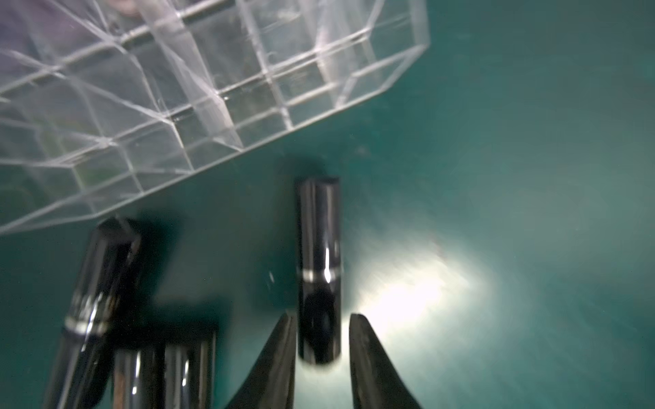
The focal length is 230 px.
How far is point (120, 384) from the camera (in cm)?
9.1
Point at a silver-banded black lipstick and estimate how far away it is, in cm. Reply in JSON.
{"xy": [317, 191], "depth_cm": 8.6}
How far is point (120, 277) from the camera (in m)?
0.09
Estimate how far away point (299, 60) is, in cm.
10.1
